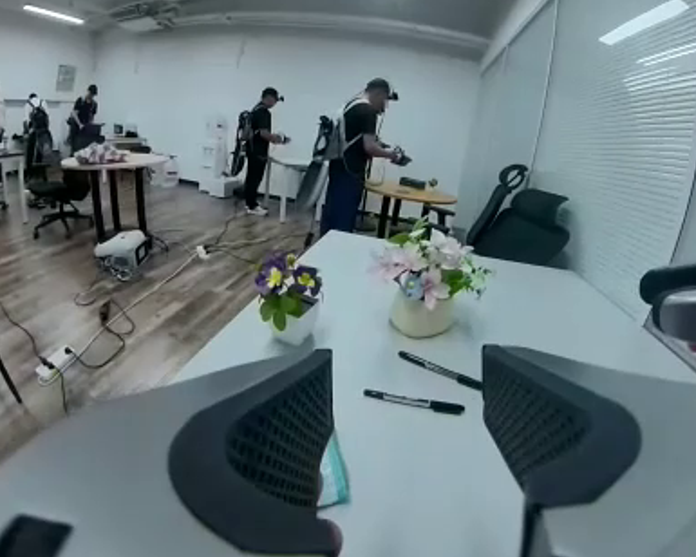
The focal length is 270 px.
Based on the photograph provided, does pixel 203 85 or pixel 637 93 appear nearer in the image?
pixel 637 93

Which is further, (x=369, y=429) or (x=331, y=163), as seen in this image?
(x=331, y=163)

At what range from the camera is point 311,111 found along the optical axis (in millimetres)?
3407

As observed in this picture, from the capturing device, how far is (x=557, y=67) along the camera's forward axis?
0.942 meters

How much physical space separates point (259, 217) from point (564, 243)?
330.9 cm

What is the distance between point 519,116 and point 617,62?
1051 millimetres

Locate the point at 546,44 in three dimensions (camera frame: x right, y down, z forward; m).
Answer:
(1.213, -1.459, 1.018)

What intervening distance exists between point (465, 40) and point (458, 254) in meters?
3.612

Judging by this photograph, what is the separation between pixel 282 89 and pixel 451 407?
431.5 centimetres

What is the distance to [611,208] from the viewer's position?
2.166ft

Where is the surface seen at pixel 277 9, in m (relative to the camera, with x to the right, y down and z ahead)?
(-1.211, -3.579, 2.709)

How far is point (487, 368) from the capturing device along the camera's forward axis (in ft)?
0.305

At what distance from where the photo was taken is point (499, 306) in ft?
2.040

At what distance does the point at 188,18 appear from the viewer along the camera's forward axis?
114.85 inches

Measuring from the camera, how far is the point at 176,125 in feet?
12.767

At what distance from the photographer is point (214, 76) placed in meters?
3.507

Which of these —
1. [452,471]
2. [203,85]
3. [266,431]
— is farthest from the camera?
[203,85]

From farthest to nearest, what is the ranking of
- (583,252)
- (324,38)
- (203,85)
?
(203,85), (324,38), (583,252)

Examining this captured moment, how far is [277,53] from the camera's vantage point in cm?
321.0

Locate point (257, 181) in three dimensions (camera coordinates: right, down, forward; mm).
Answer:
(-1180, -1178, 3338)

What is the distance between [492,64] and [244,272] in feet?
11.053

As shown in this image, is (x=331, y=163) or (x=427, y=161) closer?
(x=331, y=163)

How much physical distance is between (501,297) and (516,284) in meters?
0.126
